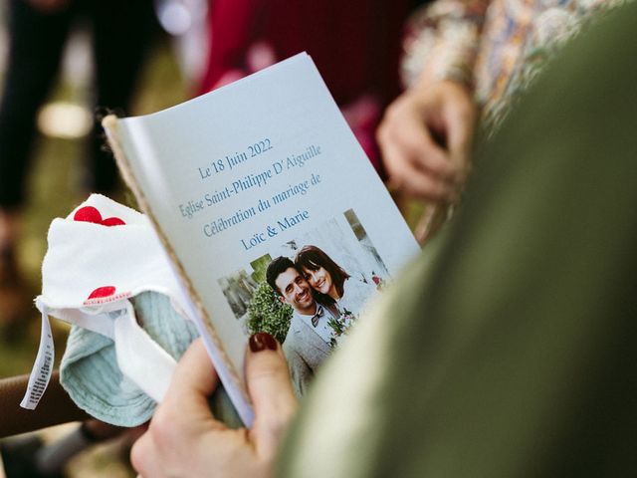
Operator: Is distance camera to point (211, 171) smaller than 30 cm? True or false?
Robot: False
Operator: Camera distance of the wedding program booklet located at (265, 211), in cm? Answer in a sentence.
Robot: The wedding program booklet located at (265, 211) has a depth from the camera of 70.4 cm.
Operator: What is the distance between the fabric tag label located at (40, 366) and the wedding program booklet located at (265, 211), measured point to point, in cm? Answer in a sentence.
Robot: The straight-line distance between the fabric tag label located at (40, 366) and the wedding program booklet located at (265, 211) is 18.6 cm.
